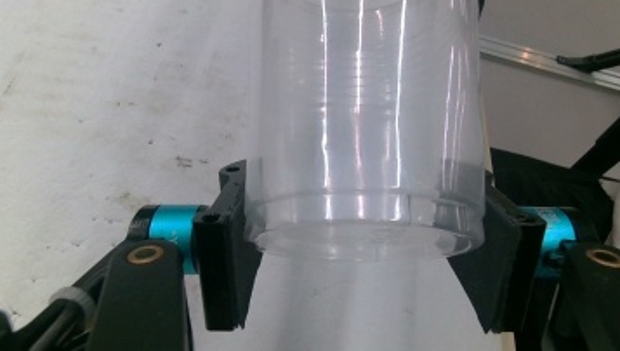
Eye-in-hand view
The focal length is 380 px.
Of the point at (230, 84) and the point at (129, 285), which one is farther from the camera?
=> the point at (230, 84)
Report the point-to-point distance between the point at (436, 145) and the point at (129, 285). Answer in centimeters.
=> about 6.3 cm
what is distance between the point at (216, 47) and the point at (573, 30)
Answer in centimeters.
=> about 164.0 cm
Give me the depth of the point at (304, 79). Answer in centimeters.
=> about 8.0 cm
